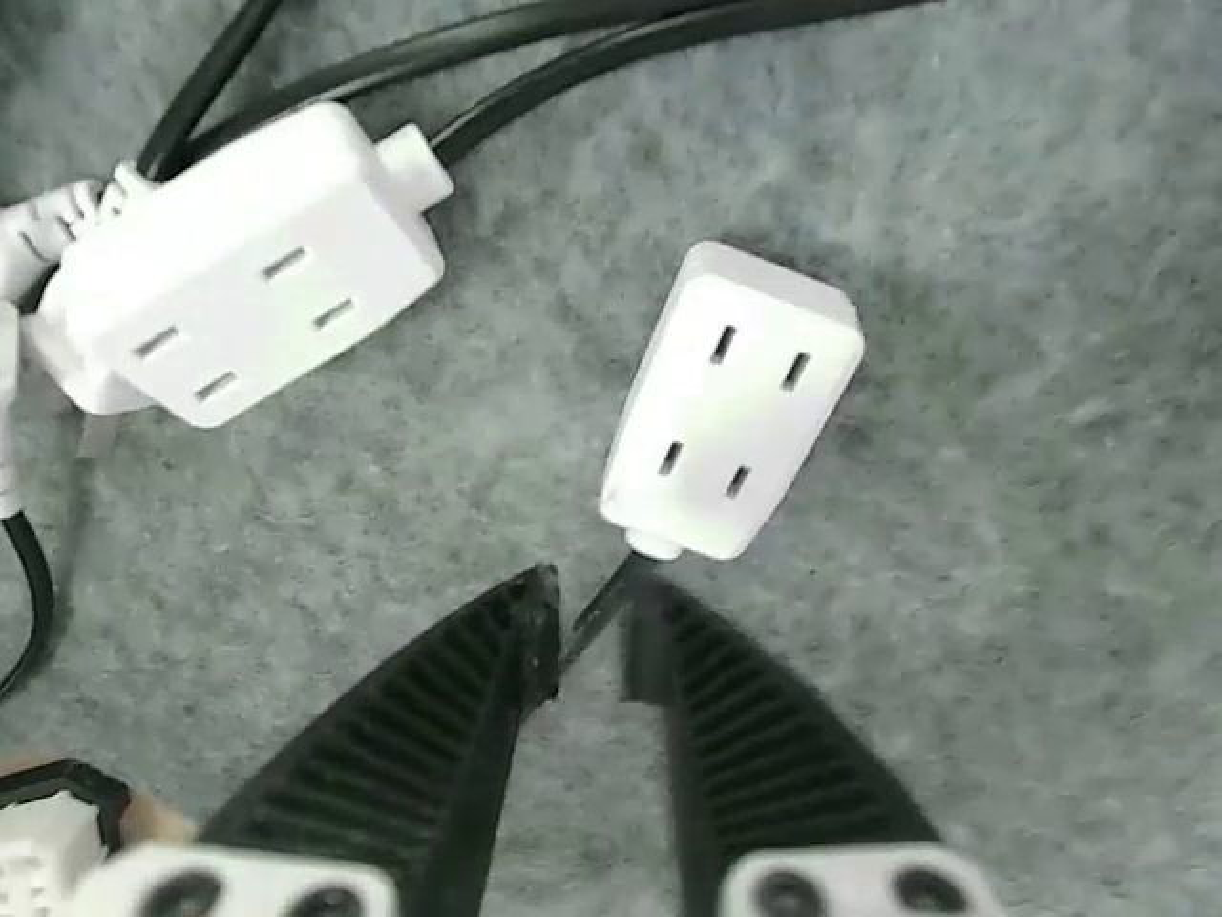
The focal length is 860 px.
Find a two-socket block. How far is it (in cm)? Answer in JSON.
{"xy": [736, 402], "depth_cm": 13.9}
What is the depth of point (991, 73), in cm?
13.5
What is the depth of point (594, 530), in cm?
17.7
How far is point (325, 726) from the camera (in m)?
0.087
